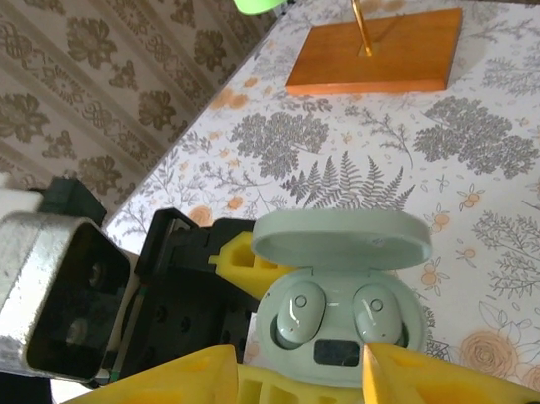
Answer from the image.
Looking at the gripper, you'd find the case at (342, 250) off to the right in this shot.
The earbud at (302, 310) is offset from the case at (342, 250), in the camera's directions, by 1.3cm left, 2.1cm down and 0.6cm forward.
